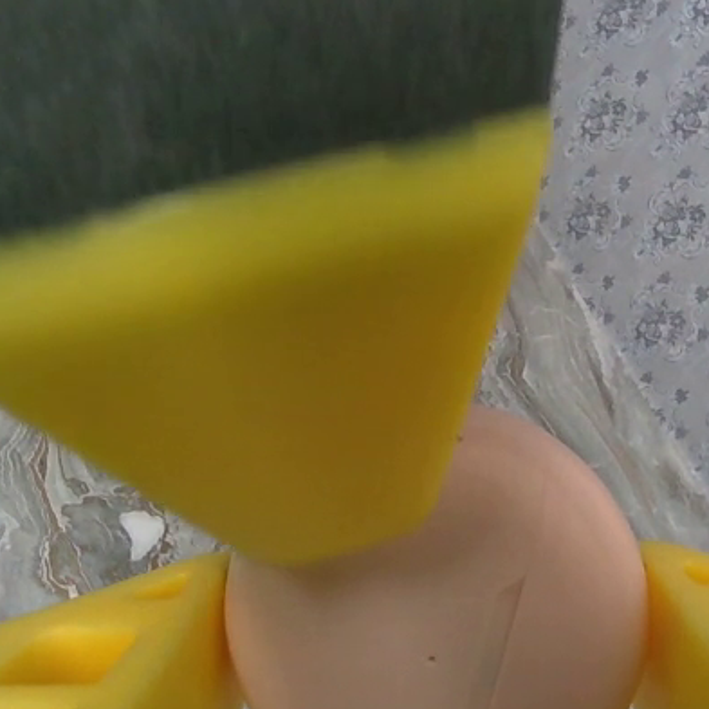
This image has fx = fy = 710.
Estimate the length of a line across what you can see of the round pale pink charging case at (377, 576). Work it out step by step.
True size ~ 4.6 cm
Opposite edges: (230, 576), (643, 576)
Apparent size = 643 - 230 = 413 px
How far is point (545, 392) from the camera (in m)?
0.517
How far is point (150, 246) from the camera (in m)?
0.055
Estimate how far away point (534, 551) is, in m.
0.072
